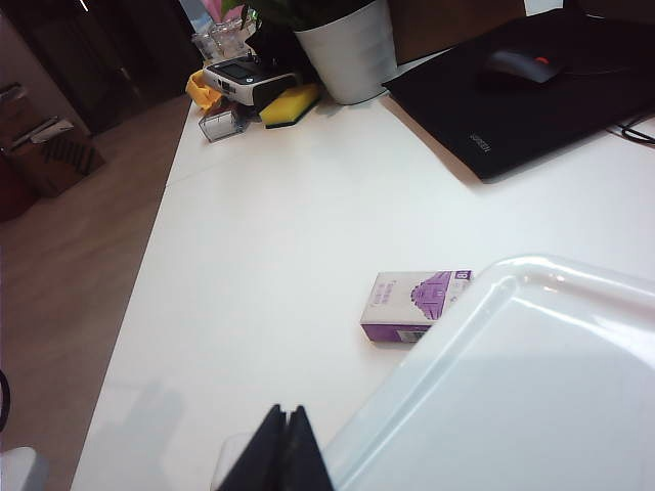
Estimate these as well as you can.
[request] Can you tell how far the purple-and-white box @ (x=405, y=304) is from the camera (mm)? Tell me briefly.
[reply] It's about 337 mm away.
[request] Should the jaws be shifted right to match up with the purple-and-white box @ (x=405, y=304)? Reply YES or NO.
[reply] YES
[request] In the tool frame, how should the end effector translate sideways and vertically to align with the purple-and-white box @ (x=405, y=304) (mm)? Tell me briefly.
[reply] Go 57 mm to the right and 132 mm down.
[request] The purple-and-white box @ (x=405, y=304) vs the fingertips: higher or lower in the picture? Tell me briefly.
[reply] In the picture, the purple-and-white box @ (x=405, y=304) appears higher than the fingertips.
